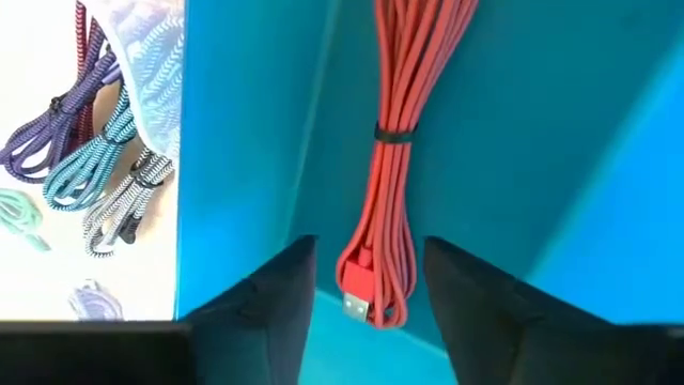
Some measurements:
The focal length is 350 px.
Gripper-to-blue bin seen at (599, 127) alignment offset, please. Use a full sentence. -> The gripper is lined up with the blue bin seen at (599, 127) once it moves 0.076 m to the right and 0.035 m up.
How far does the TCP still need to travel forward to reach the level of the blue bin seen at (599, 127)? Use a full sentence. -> Counting only the direction the gripper points, the blue bin seen at (599, 127) is ahead of the jaw tips by 0.020 m.
